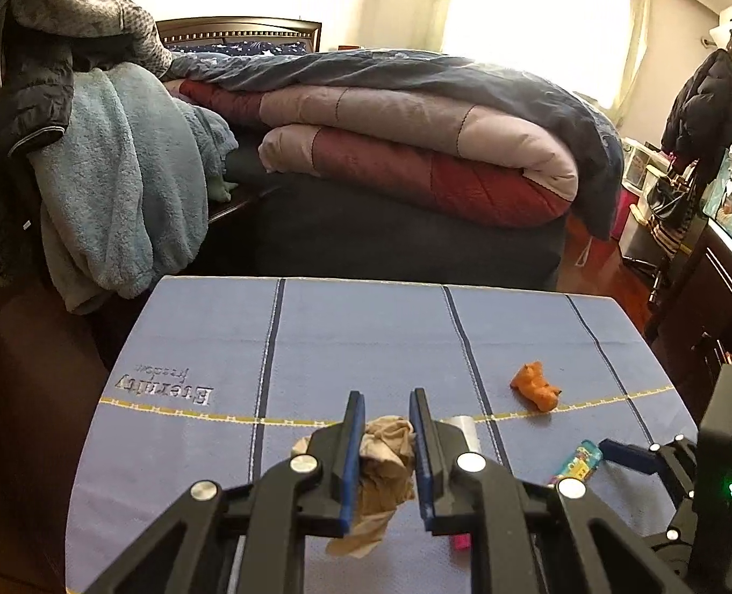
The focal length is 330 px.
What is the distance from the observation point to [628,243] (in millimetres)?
1561

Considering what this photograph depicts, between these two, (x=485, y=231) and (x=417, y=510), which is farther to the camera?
(x=485, y=231)

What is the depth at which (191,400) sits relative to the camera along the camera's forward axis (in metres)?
0.205

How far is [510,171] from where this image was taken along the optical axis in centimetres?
39.2

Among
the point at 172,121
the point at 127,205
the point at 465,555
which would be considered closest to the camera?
the point at 465,555

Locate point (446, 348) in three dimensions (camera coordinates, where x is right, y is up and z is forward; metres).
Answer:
(0.067, -0.043, 0.268)

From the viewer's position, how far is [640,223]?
138.5 centimetres

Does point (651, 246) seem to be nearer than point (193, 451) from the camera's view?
No

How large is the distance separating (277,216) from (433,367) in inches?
19.34

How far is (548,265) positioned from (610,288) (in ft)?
4.379

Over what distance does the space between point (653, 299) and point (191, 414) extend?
187.9 centimetres

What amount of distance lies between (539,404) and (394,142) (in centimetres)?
41.8

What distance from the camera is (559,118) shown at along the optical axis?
336 mm

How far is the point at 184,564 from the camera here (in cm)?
3.8

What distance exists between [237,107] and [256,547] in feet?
2.451

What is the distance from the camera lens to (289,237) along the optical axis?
0.634m

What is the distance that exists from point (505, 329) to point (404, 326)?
0.098m

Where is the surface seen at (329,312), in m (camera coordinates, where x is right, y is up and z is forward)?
(-0.032, -0.013, 0.288)

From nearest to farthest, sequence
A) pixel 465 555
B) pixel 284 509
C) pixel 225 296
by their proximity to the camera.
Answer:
pixel 284 509, pixel 465 555, pixel 225 296

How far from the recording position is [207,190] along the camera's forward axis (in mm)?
514

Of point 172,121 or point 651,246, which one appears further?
point 651,246

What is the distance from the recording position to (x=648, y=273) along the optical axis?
1.404 metres

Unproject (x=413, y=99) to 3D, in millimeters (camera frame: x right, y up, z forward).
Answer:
(63, 290, 417)
